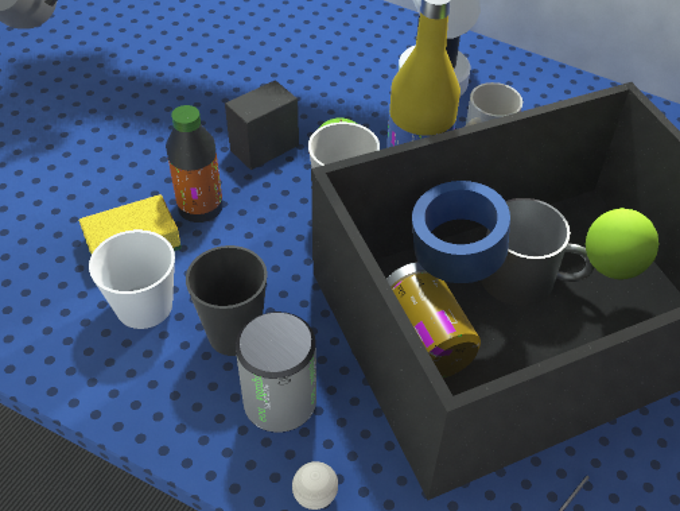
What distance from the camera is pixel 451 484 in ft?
2.623

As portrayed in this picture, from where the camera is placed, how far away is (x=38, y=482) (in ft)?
5.457

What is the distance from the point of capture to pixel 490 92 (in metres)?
1.091

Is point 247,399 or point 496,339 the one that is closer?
point 247,399

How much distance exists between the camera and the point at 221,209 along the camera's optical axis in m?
1.039

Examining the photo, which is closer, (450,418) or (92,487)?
(450,418)

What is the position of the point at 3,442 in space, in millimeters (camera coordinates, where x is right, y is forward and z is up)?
(-659, 1716, -367)

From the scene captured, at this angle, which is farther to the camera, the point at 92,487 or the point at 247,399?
the point at 92,487

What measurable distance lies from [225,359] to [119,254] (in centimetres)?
16.1

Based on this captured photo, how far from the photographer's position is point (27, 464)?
66.39 inches

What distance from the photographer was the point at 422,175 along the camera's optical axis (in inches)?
35.79

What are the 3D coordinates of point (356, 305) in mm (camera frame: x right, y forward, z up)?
(16, 841, -50)

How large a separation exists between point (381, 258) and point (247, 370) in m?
0.275

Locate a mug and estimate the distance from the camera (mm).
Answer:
(533, 239), 982 mm

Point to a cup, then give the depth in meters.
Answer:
[226,286], 0.908 meters

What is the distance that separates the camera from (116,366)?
35.36 inches

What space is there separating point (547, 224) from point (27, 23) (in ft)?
2.145

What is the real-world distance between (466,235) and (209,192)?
31.2 cm

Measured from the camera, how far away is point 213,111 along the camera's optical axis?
115.9 centimetres

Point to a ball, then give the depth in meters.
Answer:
[315,486], 0.770 meters
